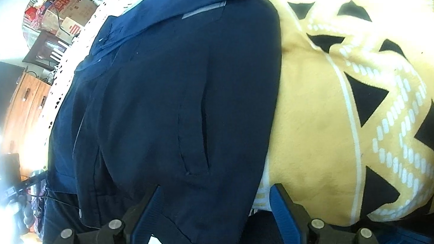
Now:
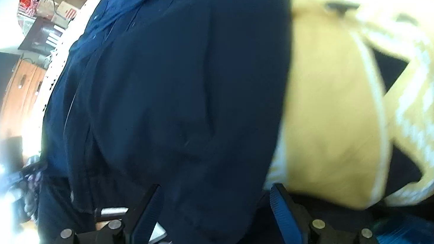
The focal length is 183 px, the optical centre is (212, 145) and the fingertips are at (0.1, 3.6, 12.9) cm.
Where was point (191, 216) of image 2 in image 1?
[191, 234]
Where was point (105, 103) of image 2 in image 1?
[114, 131]
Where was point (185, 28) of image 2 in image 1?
[185, 64]
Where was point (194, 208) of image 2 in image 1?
[194, 227]
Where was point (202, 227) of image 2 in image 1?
[198, 243]
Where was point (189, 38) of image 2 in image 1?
[189, 75]
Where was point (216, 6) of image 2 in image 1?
[214, 41]
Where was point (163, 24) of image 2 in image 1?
[165, 58]
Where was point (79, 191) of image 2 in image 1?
[87, 209]
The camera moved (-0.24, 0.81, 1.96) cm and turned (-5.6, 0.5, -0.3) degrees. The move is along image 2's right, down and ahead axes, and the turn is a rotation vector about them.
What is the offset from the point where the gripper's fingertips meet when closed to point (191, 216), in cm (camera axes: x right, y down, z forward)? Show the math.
Match in image 1: (191, 234)
Lens distortion: small
With the camera's turn undone = (191, 234) rotated by (5.6, -0.5, 0.3) degrees = (190, 213)
Shift in y = 213 - 216 = -3 px, too small to triangulate
Depth: about 13.7 cm
Right of the camera: about -1.7 cm
Down from the camera: about 5.6 cm
Offset = (right, down, depth) - fingertips = (-1.7, 5.6, 13.7) - (0.1, 3.6, 12.9) = (-1.8, 2.0, 0.8) cm
If I closed now, would that point be between the fingertips? no
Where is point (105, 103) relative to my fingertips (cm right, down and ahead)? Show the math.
Match in image 1: (114, 131)
Lens distortion: too large to triangulate
Depth: about 16.6 cm
Right of the camera: about -11.3 cm
Down from the camera: about -4.4 cm
Offset = (right, down, depth) - fingertips = (-11.3, -4.4, 16.6) - (0.1, 3.6, 12.9) = (-11.4, -8.0, 3.7) cm
If I closed now, would that point be between the fingertips? no
